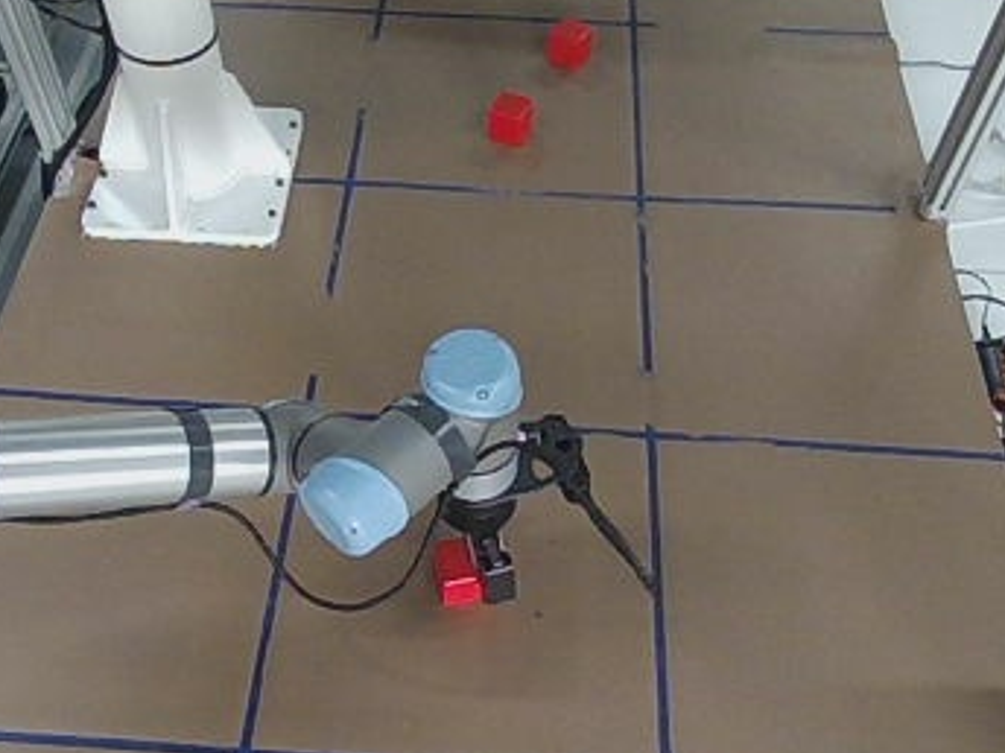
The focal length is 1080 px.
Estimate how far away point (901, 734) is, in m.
1.034
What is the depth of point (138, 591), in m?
1.123
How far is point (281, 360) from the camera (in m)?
1.303
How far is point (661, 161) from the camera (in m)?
1.507
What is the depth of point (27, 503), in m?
0.778
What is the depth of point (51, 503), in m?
0.789
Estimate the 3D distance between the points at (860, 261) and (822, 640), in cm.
55.8
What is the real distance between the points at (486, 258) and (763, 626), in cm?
59.0
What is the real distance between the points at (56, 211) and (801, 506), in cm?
102.1
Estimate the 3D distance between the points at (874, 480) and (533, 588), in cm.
41.1
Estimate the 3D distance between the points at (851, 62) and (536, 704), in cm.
114.8
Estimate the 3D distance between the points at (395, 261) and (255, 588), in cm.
49.5
